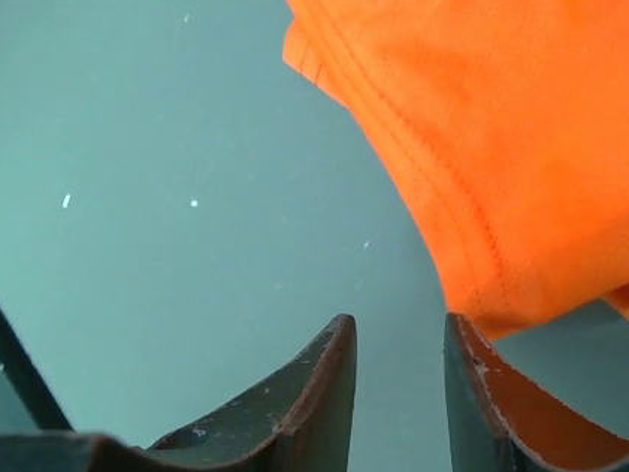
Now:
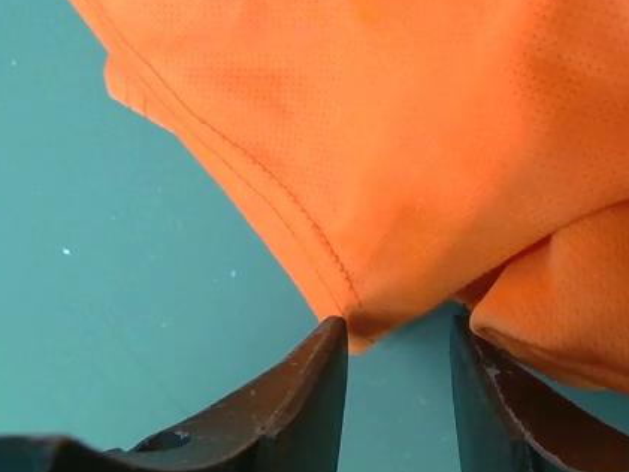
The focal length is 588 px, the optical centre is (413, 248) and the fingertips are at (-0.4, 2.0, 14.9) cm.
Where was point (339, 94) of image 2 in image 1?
[532, 86]
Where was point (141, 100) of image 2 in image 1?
[316, 67]
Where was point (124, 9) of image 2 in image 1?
out of view
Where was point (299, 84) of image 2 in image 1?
[489, 71]
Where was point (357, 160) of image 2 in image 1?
[538, 150]
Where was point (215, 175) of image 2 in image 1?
[384, 147]
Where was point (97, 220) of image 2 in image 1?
[238, 178]
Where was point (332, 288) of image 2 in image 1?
[477, 272]
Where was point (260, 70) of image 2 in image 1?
[451, 54]
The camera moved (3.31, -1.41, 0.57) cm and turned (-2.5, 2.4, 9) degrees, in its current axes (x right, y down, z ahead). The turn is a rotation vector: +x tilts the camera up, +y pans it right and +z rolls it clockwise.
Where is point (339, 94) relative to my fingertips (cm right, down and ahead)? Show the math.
Same point in image 1: (532, 86)
Lens distortion: small
With the camera's turn undone = (532, 86) rotated by (2.5, -2.4, -9) degrees = (479, 44)
Disparity in x = 479 - 339 = 140 px
Pixels from centre = 479 - 413 = 66 px
Depth = (focal length * move right - pixels from centre * move ahead) / disparity = (588 * 3.31 - 66 * 0.57) / 140 = (1946.28 - 37.62) / 140 = 1908.66 / 140 = 13.6 cm
Right of the camera = (x - centre x) * depth / focal length = (339 - 413) * 13.6 / 588 = -1.7 cm
Down from the camera = (y - centre y) * depth / focal length = (94 - 248) * 13.6 / 588 = -3.6 cm
Offset = (right, down, depth) - fingertips = (-1.7, -3.6, 13.6) - (-0.4, 2.0, 14.9) = (-1.3, -5.6, -1.3) cm
Between the fingers? no
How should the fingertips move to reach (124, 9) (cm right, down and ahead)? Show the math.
Same point in image 1: out of view, so can't triangulate
Depth by eye ≈ 14.4 cm
Right of the camera = (x - centre x) * depth / focal length = (124 - 413) * 14.4 / 588 = -7.1 cm
Down from the camera = (y - centre y) * depth / focal length = (9 - 248) * 14.4 / 588 = -5.9 cm
Offset = (right, down, depth) - fingertips = (-7.1, -5.9, 14.4) - (-0.4, 2.0, 14.9) = (-6.7, -7.9, -0.5) cm
Between the fingers? no
